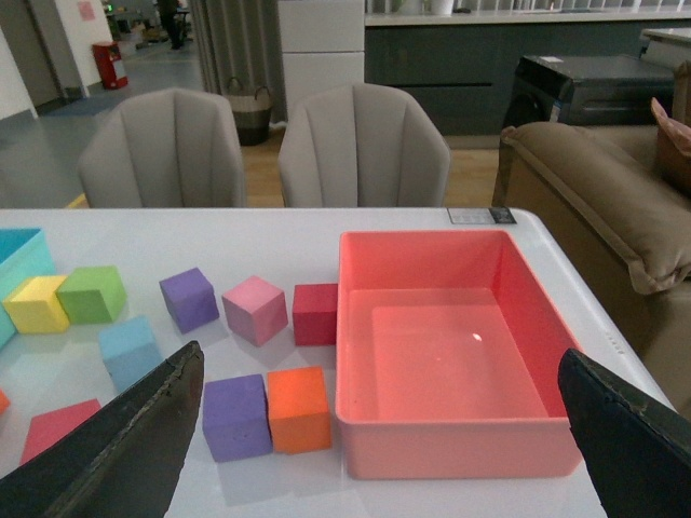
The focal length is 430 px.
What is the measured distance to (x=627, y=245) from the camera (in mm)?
968

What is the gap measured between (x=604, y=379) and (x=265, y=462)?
0.419 meters

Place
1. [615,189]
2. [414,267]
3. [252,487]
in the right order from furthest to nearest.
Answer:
[615,189]
[414,267]
[252,487]

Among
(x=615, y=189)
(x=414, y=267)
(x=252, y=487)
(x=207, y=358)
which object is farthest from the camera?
(x=615, y=189)

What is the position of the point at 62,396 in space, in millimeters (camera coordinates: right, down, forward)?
(-341, 159, 512)

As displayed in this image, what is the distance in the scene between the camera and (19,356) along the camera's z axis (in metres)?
0.566

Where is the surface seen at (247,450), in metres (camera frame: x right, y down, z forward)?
(-0.099, 0.189, 0.433)

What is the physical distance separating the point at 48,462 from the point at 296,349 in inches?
20.48

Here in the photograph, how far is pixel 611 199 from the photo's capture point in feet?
3.537

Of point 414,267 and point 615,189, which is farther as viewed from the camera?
point 615,189

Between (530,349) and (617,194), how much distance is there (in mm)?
767

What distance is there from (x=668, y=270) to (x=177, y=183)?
49.14 inches

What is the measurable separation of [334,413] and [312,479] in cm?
7.5

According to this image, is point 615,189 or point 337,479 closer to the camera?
point 337,479

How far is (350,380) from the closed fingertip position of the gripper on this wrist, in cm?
43.6

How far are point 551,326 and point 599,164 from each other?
3.097 feet

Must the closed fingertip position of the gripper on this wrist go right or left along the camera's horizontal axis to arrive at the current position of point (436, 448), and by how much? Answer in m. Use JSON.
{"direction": "right", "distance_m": 0.072}

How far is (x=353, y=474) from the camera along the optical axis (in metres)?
0.416

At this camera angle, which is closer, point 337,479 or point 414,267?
point 337,479

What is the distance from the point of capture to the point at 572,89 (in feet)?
5.399

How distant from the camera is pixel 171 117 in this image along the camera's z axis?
1194 mm

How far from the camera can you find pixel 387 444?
0.376 meters

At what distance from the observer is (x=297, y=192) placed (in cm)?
112.1

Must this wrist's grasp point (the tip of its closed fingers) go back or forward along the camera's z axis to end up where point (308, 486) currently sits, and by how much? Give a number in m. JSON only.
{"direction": "forward", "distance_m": 0.318}

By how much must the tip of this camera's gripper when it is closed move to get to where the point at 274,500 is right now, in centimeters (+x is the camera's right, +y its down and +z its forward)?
(-7.6, 20.3, 30.7)

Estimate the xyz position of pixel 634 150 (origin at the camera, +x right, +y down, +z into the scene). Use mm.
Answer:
(989, -390, 1461)

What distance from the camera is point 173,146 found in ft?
3.987
